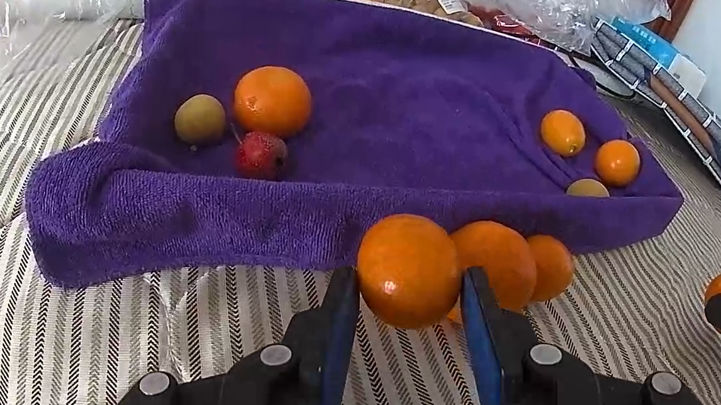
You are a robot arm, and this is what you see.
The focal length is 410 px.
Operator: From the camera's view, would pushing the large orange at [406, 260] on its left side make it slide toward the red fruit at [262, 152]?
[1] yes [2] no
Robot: 2
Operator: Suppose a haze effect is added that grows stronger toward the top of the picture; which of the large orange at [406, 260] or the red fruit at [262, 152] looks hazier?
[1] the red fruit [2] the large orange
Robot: 1
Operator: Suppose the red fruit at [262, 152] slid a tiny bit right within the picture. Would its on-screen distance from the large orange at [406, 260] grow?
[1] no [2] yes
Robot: 1
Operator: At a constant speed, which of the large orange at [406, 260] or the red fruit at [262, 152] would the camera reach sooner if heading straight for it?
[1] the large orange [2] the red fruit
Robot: 1
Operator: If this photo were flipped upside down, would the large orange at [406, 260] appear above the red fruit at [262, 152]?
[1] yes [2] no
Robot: 1
